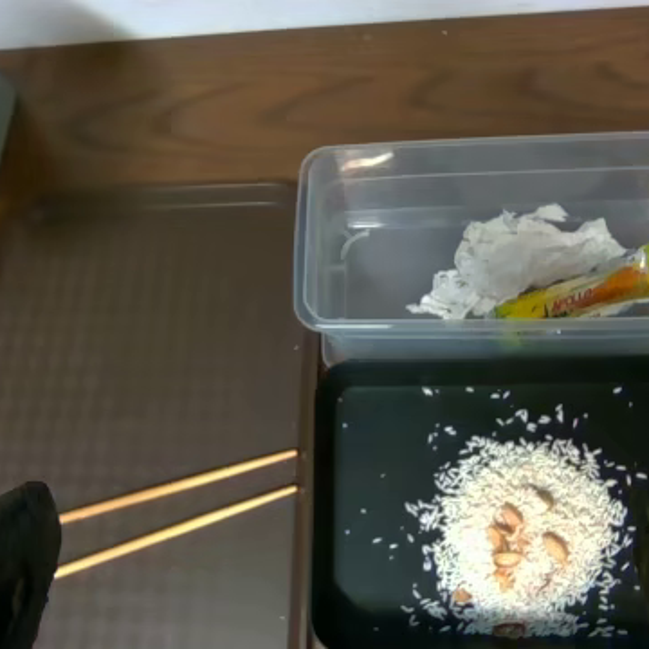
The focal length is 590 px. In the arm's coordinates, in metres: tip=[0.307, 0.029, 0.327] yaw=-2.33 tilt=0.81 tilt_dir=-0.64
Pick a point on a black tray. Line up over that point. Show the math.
Black tray: pixel (377, 415)
Going straight down, the gripper lands at: (399, 547)
Error right in the picture: about -0.014 m
Error up in the picture: about 0.092 m
Picture right, in the arm's axes = (cos(yaw), sin(yaw)) = (cos(-2.33), sin(-2.33)) = (-0.688, -0.725)
Picture up, in the arm's axes = (-sin(yaw), cos(yaw)) = (0.725, -0.688)
Move = error right * picture right + error up * picture up = -0.014 * (-0.688, -0.725) + 0.092 * (0.725, -0.688) = (0.076, -0.053) m
New position = tip + move = (0.307, 0.029) + (0.076, -0.053) = (0.383, -0.024) m
Length of the move = sqrt(0.076^2 + (-0.053)^2) = 0.093 m
Lined up before the move (within 0.02 m)? 0.093 >= 0.02, so no
